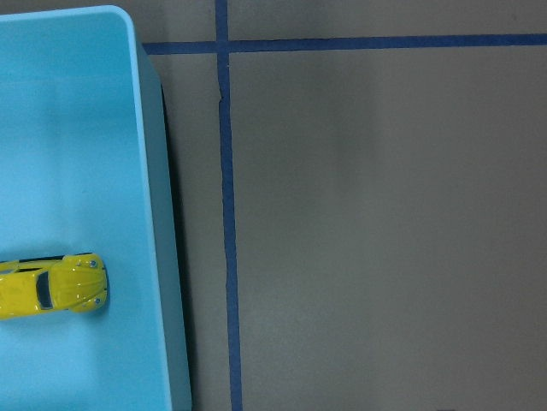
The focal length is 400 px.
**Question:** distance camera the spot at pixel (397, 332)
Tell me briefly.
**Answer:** 35.8 cm.

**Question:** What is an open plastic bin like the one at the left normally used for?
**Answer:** It is normally used for holding and storing things.

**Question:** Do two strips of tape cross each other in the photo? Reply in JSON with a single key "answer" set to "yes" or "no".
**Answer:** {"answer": "yes"}

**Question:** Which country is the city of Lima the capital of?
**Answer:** Lima is the capital of Peru.

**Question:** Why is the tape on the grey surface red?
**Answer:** The tape on the grey surface is blue, not red.

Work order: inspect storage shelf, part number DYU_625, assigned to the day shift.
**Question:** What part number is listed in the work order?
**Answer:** DYU_625

